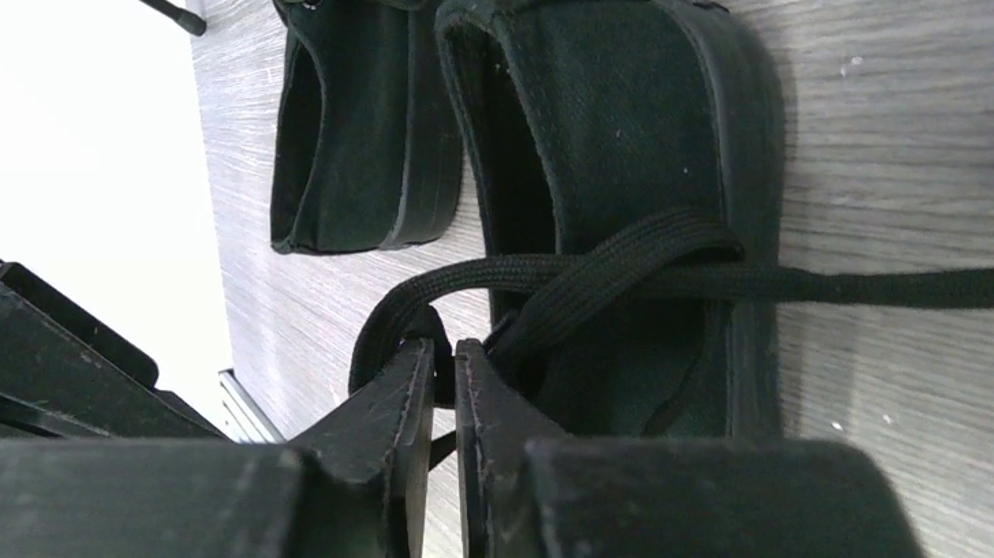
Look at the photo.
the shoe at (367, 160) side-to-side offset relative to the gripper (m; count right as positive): -0.032
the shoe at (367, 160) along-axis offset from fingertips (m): 0.108
